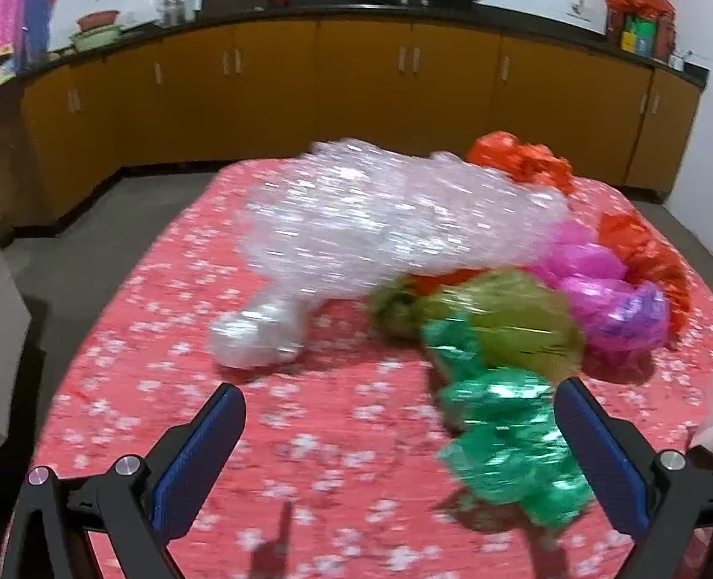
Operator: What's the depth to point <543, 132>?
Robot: 138.1 centimeters
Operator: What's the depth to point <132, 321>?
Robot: 23.2 centimeters
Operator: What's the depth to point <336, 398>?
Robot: 19.1 centimeters
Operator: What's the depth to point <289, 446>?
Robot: 16.8 centimeters
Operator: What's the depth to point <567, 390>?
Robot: 9.3 centimeters
